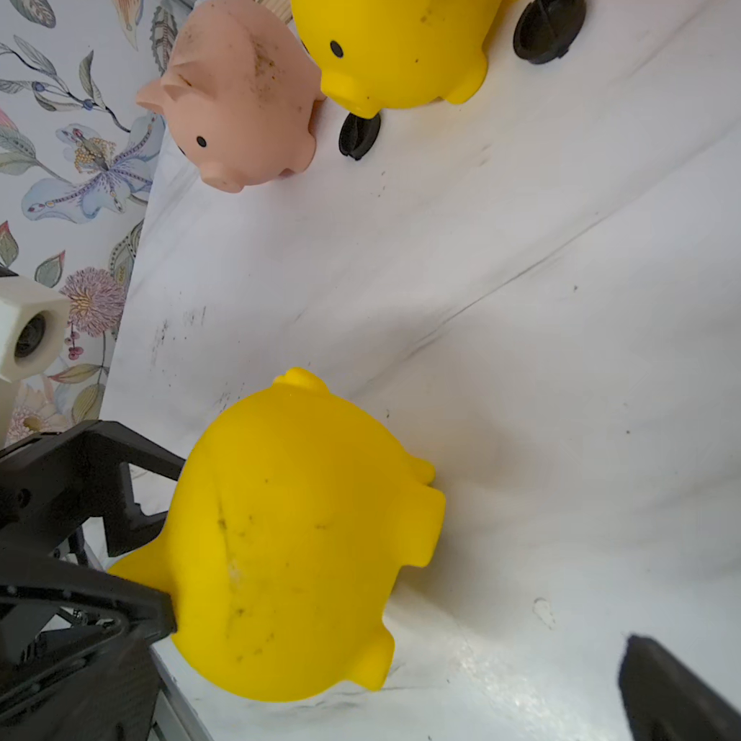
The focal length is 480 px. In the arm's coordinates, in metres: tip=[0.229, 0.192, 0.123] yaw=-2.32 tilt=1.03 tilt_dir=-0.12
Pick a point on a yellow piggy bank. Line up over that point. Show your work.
Yellow piggy bank: at (304, 508)
Spot straight below the gripper: (607, 620)
Gap right in the picture ≈ -0.053 m
Gap up in the picture ≈ 0.034 m
Picture right, in the arm's axes = (cos(yaw), sin(yaw)) = (cos(-2.32), sin(-2.32)) = (-0.681, -0.732)
Picture up, in the arm's axes = (-sin(yaw), cos(yaw)) = (0.732, -0.681)
Move = gap right × picture right + gap up × picture up = -0.053 × (-0.681, -0.732) + 0.034 × (0.732, -0.681) = (0.061, 0.016) m
Goal = tip + move = (0.229, 0.192) + (0.061, 0.016) = (0.290, 0.208) m
Length of the move = √(0.061² + 0.016²) = 0.063 m
Lined up before the move (within 0.02 m)? 0.063 ≥ 0.02, so no
